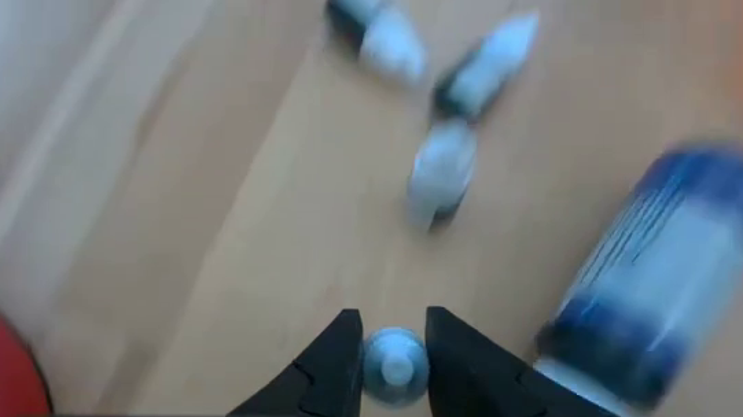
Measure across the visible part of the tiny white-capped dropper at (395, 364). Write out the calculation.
Actual size ≈ 1.7 cm
Opposite edges: (395, 327), (395, 405)
Apparent size = 405 - 327 = 78 px
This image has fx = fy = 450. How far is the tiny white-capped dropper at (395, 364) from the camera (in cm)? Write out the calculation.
Distance from the camera = focal length * actual size / apparent size = 450 * 1.7 / 78 = 9.8 cm
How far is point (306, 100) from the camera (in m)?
0.18
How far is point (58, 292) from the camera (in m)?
0.16
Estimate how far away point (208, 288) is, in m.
0.16
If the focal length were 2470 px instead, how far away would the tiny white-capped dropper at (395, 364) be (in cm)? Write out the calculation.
Distance from the camera = focal length * actual size / apparent size = 2470 * 1.7 / 78 = 53.8 cm
